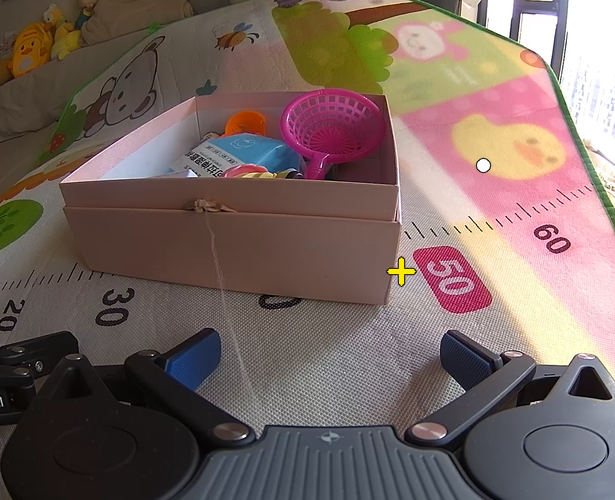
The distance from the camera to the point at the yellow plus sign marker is 19.5 centimetres.
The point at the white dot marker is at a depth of 28.4 centimetres.
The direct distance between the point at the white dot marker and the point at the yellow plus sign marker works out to 17.2 centimetres.
